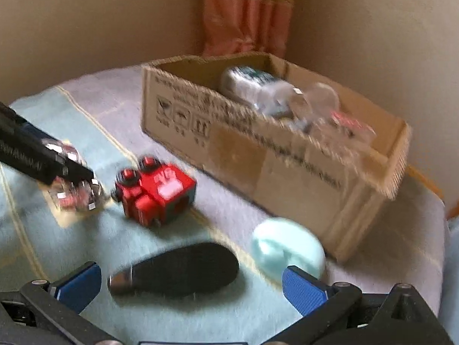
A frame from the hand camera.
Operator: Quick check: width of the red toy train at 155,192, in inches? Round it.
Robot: Around 2 inches, I'd say.
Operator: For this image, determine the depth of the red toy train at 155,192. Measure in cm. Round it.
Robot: Roughly 20 centimeters from the viewpoint.
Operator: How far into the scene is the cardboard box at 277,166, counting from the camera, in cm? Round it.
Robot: 21 centimeters or so.
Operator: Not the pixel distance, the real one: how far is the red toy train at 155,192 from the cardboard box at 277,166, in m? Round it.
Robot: It's about 0.09 meters.
